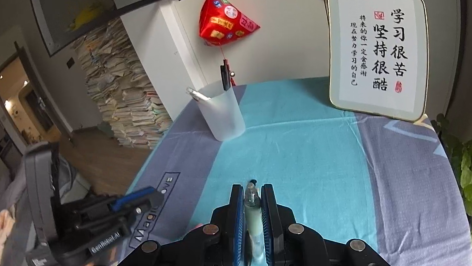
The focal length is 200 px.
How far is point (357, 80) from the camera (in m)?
0.319
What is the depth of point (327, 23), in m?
0.534
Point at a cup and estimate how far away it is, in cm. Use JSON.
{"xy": [221, 111], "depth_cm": 34.3}
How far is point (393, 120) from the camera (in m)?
0.291
